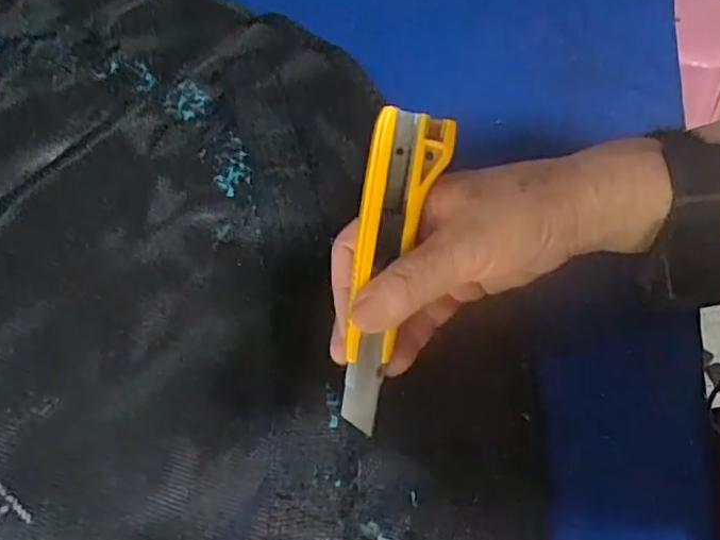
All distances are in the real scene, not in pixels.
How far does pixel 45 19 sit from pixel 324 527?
1.465 feet

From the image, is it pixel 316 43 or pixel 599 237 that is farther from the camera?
pixel 316 43

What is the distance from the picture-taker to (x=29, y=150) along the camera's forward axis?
454mm

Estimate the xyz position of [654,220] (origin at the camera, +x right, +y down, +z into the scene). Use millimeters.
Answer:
(154, -26, 320)

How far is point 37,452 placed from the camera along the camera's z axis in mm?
321

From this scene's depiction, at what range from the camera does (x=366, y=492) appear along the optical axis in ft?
0.977

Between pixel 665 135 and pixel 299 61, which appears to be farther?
pixel 299 61

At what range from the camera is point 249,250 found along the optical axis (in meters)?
0.381

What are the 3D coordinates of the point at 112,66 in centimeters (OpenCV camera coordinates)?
(-18.4, -15.1, 46.6)

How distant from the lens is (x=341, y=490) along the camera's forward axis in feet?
0.968

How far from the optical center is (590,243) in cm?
32.4

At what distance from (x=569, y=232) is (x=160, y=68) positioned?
1.085ft

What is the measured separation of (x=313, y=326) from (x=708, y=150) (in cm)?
23.0

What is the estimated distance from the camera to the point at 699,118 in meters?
1.213

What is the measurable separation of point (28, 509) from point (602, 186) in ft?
1.047

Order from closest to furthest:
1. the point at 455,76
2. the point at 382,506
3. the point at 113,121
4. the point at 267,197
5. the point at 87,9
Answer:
the point at 382,506, the point at 267,197, the point at 113,121, the point at 87,9, the point at 455,76

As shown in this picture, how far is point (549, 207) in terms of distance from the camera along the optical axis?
0.293 m

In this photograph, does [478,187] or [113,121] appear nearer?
[478,187]

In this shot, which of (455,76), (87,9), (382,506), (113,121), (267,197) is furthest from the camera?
(455,76)

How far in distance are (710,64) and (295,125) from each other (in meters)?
1.032

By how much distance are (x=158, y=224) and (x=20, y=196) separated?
0.331 feet

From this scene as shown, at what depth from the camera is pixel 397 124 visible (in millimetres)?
302

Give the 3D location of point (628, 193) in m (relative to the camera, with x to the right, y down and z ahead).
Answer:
(0.134, -0.038, 0.306)
